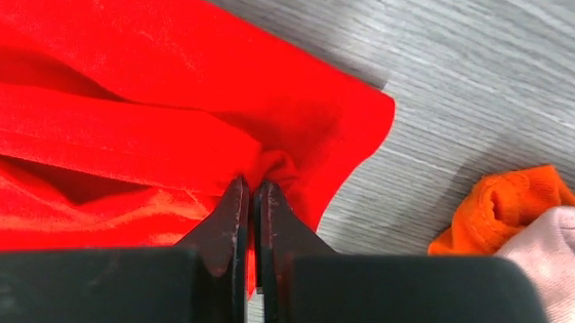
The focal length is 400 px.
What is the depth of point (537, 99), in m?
0.146
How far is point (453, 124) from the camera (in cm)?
15.2
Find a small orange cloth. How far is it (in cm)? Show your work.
Pixel: (503, 203)
Opposite edges: (428, 249), (559, 175)
Size in pixels = sqrt((559 - 428)^2 + (249 - 175)^2) = 150 px
Physical size ≈ 5.9 cm
Depth = focal length * physical size / size in pixels = 400 * 5.9 / 150 = 15.7 cm
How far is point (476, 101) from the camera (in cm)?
14.7
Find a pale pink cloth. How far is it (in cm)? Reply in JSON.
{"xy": [551, 250], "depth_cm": 12.9}
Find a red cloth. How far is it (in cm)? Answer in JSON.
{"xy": [105, 101], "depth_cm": 14.2}
